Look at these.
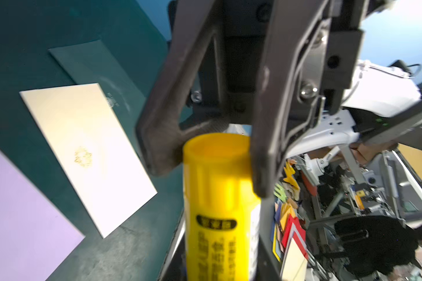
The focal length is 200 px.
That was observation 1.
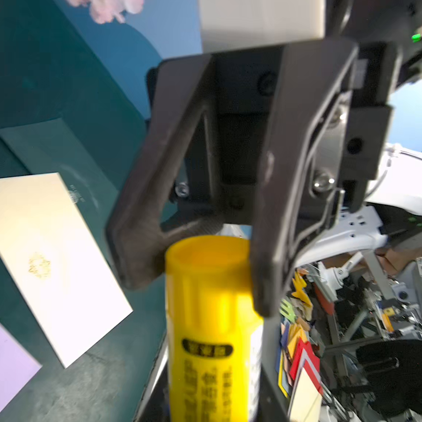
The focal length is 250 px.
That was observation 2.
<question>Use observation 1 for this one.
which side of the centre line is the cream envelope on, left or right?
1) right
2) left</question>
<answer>2) left</answer>
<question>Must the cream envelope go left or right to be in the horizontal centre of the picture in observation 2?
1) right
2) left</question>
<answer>1) right</answer>
